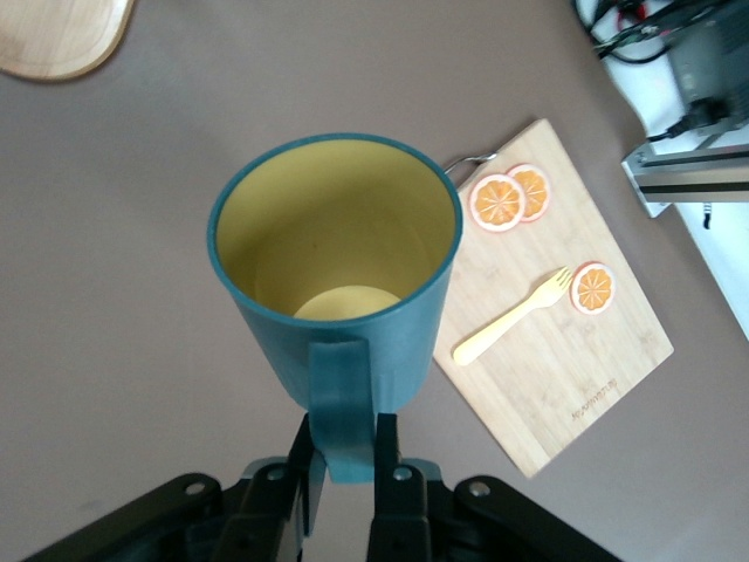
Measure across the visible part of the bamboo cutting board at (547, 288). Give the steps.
Physical span ~ 23.7 cm
Opposite edges: (443, 368), (612, 239)
Span in pixels = sqrt((612 - 443)**2 + (368 - 239)**2) = 213 px
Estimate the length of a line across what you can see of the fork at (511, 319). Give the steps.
Physical span ~ 15.9 cm
Opposite edges: (455, 362), (572, 275)
Span in pixels = sqrt((572 - 455)**2 + (362 - 275)**2) = 146 px
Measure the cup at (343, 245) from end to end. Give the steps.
Physical span ~ 9.8 cm
Opposite edges: (287, 144), (421, 383)
Span in pixels = sqrt((421 - 287)**2 + (383 - 144)**2) = 274 px
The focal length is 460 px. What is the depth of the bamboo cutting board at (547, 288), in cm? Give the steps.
Distance = focal length * physical span / span in pixels = 460 * 23.7 / 213 = 51.2 cm
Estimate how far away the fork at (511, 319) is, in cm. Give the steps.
Distance = focal length * physical span / span in pixels = 460 * 15.9 / 146 = 50.1 cm
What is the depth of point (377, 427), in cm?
14.9
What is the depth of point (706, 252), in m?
0.554
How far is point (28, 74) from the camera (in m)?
0.355
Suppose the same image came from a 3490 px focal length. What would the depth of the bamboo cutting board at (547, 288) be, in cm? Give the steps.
Distance = focal length * physical span / span in pixels = 3490 * 23.7 / 213 = 388.3 cm
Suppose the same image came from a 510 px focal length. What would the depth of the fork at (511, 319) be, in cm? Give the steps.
Distance = focal length * physical span / span in pixels = 510 * 15.9 / 146 = 55.5 cm
